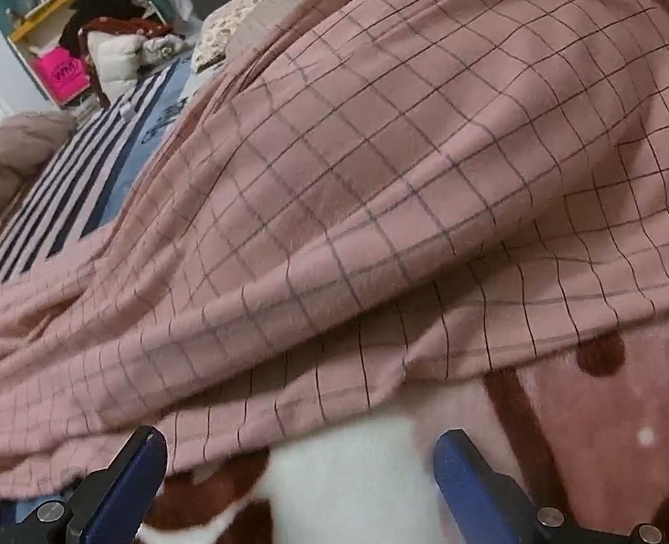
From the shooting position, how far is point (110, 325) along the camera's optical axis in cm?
18.6

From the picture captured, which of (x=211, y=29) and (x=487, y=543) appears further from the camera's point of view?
(x=211, y=29)

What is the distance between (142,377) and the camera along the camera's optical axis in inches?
5.71

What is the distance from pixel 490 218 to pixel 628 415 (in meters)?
0.079

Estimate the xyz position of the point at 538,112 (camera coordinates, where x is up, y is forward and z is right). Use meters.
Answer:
(0.057, 0.116, 0.071)

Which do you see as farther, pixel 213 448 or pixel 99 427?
pixel 99 427

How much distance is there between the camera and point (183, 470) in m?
0.134

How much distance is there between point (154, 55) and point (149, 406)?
1.997m

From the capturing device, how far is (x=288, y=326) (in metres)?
0.129

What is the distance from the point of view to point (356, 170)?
0.136 metres

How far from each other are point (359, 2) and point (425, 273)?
0.122m

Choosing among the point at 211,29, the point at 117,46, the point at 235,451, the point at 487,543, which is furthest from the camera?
the point at 117,46

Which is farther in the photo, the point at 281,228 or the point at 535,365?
the point at 281,228

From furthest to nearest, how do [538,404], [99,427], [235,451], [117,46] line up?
[117,46]
[99,427]
[235,451]
[538,404]

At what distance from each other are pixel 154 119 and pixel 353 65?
589 mm

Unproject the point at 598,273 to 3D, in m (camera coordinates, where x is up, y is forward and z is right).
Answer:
(0.003, 0.125, 0.100)

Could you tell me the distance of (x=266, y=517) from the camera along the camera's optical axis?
11.3cm

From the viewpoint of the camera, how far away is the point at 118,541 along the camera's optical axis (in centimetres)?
6.1

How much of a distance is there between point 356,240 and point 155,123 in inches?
23.11

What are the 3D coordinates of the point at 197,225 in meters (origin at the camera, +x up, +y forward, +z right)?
(0.022, 0.169, -0.061)

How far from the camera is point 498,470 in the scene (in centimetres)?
10.0

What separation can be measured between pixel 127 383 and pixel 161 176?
9.9cm

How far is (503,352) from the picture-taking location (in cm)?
12.2
